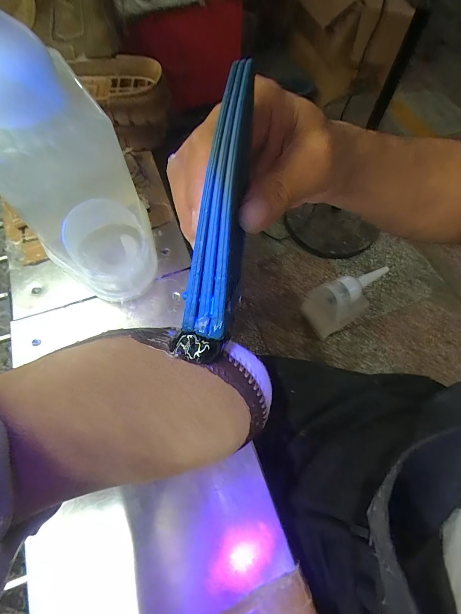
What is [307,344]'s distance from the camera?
1.10 metres

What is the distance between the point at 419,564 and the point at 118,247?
0.41 m

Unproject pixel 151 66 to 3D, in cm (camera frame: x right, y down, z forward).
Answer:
(-11.9, -36.1, 45.9)

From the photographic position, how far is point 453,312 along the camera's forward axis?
1.12 m

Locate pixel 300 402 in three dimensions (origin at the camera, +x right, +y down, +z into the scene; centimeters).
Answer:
(11.0, 15.0, 48.2)

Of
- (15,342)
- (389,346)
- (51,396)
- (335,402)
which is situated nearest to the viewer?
(51,396)

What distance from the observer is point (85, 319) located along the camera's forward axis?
399 mm

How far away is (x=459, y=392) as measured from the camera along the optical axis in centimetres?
21.7

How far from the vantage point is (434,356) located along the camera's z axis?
106.5cm

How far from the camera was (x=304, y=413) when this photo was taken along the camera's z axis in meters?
0.45

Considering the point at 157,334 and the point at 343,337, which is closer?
the point at 157,334

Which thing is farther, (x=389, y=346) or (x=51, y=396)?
(x=389, y=346)

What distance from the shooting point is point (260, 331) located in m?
1.11

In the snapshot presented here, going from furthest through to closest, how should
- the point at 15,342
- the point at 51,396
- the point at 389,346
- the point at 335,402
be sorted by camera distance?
the point at 389,346
the point at 335,402
the point at 15,342
the point at 51,396

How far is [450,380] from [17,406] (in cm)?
122.1

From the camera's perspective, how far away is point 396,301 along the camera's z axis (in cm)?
115.1

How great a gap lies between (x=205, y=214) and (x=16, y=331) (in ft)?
1.19

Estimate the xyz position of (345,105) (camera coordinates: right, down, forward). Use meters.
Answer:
(0.522, -0.913, 1.388)

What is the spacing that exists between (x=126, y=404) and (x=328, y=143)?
0.17 m

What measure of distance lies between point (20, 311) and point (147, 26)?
3.861 ft

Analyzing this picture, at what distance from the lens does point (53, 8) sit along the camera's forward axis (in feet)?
1.71

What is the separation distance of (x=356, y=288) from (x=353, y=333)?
0.23m

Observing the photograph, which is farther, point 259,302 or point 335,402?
point 259,302
